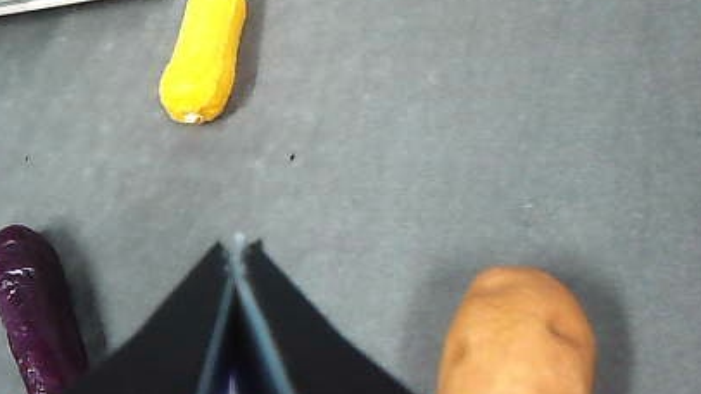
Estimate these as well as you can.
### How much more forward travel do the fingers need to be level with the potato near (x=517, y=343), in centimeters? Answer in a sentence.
In the pointing direction, the distance still to close between the jaws and the potato near (x=517, y=343) is 13.6 cm.

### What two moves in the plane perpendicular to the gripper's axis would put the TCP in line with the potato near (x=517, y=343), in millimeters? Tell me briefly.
Shift 108 mm to the right and 123 mm down.

